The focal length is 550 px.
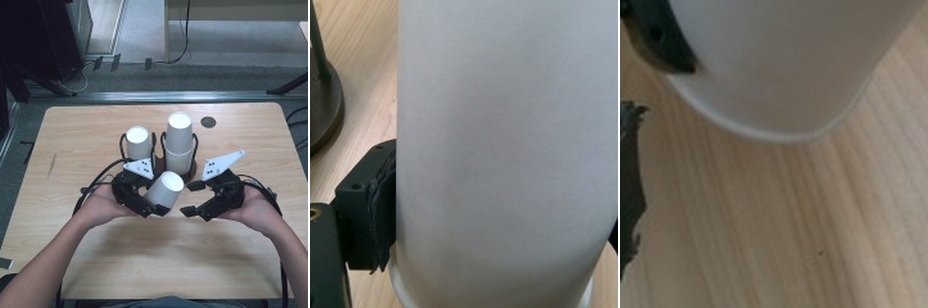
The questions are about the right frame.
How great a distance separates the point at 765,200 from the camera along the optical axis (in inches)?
8.52

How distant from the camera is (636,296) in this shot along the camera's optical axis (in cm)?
20.7

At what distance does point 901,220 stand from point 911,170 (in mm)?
21

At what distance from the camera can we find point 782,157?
223 mm

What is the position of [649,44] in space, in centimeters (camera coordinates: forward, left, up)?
(12.3, 2.8, 2.5)

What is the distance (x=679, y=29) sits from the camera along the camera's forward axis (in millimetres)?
121

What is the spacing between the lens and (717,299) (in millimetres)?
202

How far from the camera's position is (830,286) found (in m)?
0.20

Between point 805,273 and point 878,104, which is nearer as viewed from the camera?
point 805,273

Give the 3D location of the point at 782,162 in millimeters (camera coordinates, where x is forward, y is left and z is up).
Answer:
(222, -4, -3)

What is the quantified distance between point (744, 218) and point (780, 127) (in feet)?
0.26

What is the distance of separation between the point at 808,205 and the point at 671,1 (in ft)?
0.38

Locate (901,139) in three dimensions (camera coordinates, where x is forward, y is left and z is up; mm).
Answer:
(219, -51, 6)

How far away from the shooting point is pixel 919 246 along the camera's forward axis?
0.20 meters

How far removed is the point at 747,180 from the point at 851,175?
0.135 ft

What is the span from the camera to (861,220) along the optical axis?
0.679 ft

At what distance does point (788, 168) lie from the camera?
0.725 ft

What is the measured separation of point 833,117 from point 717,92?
0.03 metres

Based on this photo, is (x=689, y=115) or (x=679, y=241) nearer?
(x=679, y=241)

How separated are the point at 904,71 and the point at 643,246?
0.13m
